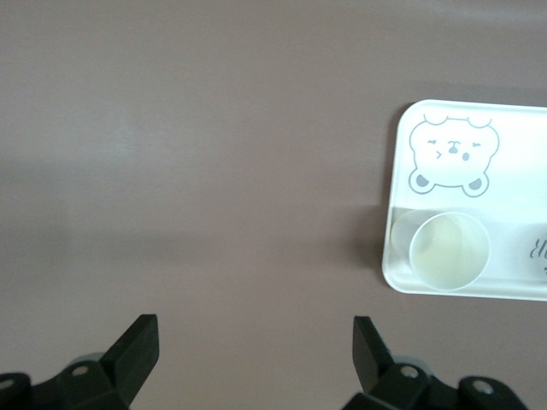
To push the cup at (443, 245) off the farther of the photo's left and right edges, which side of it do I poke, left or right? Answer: right
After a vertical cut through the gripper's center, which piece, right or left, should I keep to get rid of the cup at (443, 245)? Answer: left
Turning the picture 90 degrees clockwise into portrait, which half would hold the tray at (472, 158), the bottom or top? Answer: bottom
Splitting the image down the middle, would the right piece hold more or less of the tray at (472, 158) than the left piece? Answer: more
